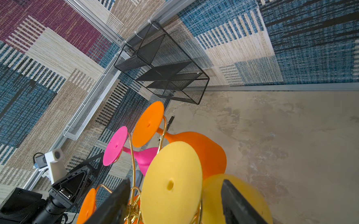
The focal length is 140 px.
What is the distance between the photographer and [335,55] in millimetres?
331

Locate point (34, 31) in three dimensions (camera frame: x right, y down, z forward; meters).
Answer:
(-0.597, -0.312, 0.540)

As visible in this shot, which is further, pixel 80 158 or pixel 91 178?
pixel 80 158

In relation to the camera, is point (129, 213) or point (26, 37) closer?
point (129, 213)

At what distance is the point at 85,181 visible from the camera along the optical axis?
32.5cm

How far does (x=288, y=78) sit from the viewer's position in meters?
0.446

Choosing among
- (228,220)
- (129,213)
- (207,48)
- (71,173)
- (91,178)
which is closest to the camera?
(228,220)

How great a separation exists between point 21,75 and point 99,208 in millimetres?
780

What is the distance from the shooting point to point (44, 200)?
1.130 ft

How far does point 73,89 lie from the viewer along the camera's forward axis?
641mm

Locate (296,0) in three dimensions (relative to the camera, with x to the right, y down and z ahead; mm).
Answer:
(235, -210, 279)

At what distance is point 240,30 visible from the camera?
1.273ft

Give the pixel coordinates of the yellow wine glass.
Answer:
(172, 186)

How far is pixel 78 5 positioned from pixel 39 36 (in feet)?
0.677

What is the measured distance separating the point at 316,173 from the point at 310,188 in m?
0.033

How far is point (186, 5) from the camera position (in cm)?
31.5

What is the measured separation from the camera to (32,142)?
1.881 ft

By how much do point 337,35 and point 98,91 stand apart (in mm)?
805
